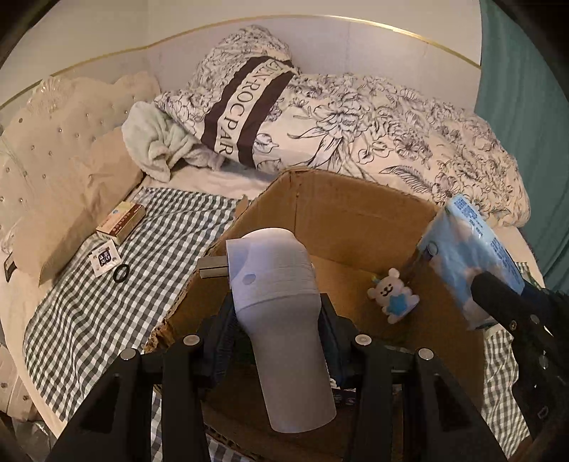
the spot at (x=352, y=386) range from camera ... 64 millimetres
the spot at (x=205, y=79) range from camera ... 549 millimetres
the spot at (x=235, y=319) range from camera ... 97 millimetres
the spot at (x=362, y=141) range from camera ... 392 millimetres
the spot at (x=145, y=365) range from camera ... 64 millimetres
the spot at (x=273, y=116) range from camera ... 395 millimetres
